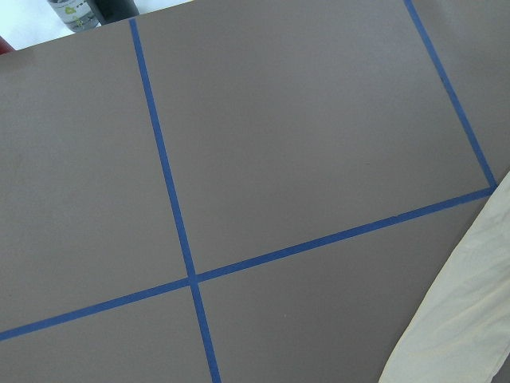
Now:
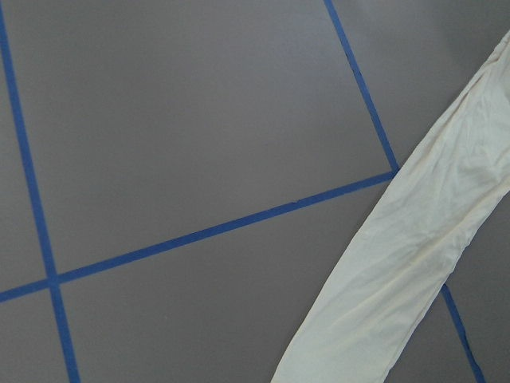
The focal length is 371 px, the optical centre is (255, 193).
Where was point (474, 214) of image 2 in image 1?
out of view
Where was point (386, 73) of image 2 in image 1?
[481, 95]
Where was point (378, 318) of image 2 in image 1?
[481, 326]
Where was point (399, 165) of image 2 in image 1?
[497, 182]
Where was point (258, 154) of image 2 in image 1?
[361, 173]
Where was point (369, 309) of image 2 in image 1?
[471, 317]
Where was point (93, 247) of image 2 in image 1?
[222, 253]
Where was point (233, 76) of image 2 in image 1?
[335, 104]
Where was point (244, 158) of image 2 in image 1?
[348, 177]
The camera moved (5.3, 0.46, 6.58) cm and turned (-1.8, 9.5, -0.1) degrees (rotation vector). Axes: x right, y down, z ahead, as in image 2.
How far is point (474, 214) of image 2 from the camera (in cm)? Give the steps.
In image 1: out of view, so can't triangulate
Estimated depth: about 44.8 cm
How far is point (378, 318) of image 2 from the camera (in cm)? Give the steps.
In image 1: (481, 326)
Lens distortion: small
Corrected for the turn = (481, 326) rotated by (1.8, -9.5, 0.1) degrees = (402, 303)
Shift in x = 402 - 378 = 24 px
Pixels from centre = 402 - 255 = 147 px
Depth = (focal length * move right - pixels from centre * move ahead) / shift = (371 * 5.3 - 147 * 6.58) / 24 = (1966.3 - 967.26) / 24 = 999.04 / 24 = 41.6 cm
